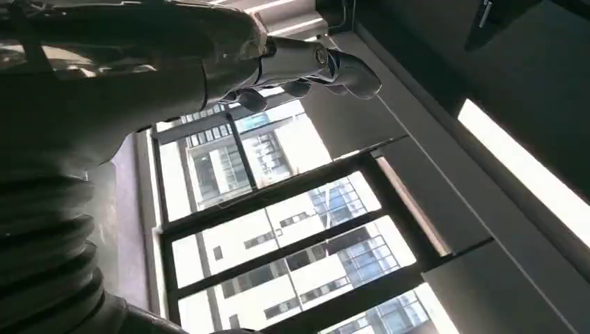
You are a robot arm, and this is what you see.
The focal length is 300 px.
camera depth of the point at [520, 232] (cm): 216.3
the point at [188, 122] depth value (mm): 3432
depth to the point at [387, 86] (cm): 304.6
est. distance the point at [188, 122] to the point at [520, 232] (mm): 3327
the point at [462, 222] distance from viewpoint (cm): 231.9
